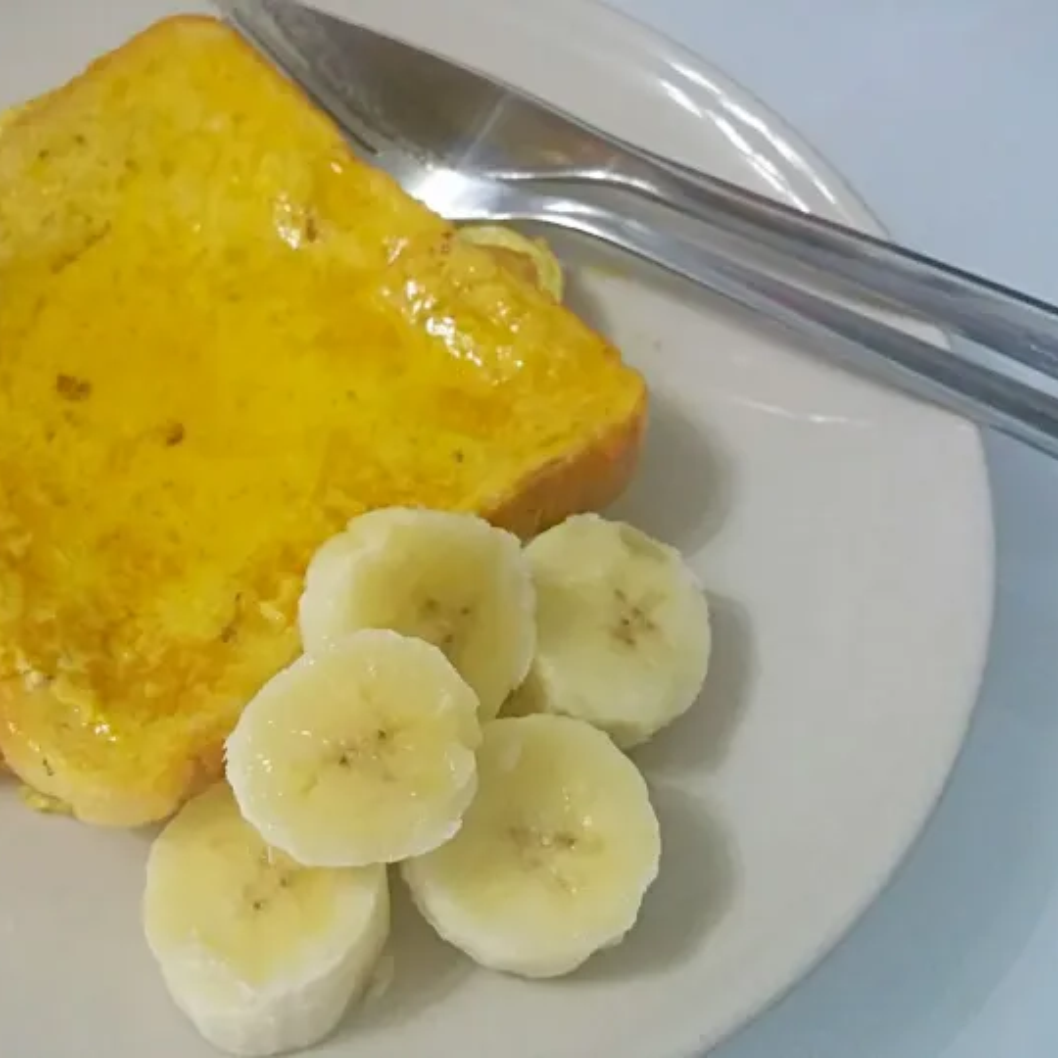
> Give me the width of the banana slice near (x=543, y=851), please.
It's about 3.5 cm across.
